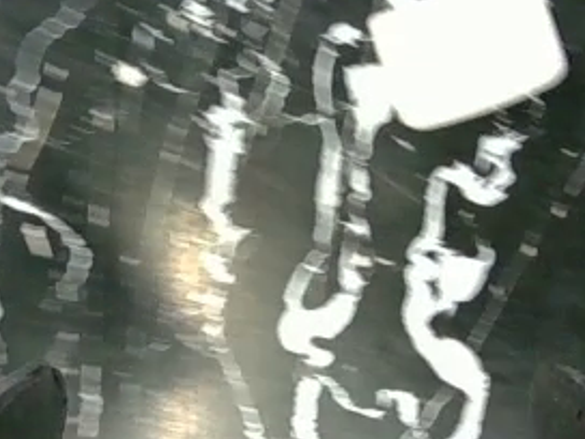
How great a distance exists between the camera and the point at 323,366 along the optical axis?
269 millimetres

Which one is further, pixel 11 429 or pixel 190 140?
pixel 190 140

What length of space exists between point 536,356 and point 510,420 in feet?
0.072

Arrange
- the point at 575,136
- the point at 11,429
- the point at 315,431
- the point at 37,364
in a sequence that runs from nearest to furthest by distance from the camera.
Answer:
1. the point at 11,429
2. the point at 575,136
3. the point at 315,431
4. the point at 37,364

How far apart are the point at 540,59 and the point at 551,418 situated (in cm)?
14.2

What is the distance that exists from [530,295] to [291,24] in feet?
0.367

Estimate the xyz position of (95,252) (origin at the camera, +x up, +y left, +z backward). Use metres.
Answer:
(-0.012, 0.067, -0.287)

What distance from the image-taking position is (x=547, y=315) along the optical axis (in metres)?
0.253

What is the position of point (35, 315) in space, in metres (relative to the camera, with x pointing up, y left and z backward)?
(-0.034, 0.089, -0.293)

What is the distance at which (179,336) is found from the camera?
0.921 feet

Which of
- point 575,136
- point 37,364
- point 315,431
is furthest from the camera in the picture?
point 37,364

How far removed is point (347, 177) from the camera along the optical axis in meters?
0.266

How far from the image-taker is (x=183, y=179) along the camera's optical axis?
279mm

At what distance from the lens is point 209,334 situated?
27.8 centimetres

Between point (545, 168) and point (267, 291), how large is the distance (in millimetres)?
94

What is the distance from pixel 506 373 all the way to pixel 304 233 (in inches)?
3.02

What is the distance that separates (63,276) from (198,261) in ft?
0.163

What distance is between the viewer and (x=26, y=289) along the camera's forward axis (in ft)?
0.963

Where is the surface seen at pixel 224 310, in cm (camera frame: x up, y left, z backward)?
(-3.0, 2.2, -27.7)

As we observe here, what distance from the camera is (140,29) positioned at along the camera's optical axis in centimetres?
28.1

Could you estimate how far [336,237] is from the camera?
26.7cm

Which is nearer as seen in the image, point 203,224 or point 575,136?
point 575,136

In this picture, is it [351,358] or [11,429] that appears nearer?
[11,429]
